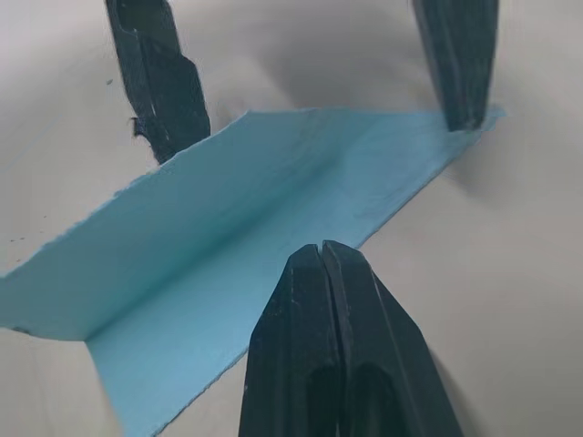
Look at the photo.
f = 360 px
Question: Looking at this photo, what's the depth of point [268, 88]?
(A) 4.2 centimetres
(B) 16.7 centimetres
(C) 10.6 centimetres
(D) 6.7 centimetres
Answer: (B) 16.7 centimetres

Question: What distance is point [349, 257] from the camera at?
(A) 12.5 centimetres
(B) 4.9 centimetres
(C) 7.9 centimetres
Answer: (C) 7.9 centimetres

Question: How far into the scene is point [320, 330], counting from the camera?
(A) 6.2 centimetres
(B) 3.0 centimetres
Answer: (A) 6.2 centimetres

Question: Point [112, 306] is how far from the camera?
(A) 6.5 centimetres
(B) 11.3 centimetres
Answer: (B) 11.3 centimetres

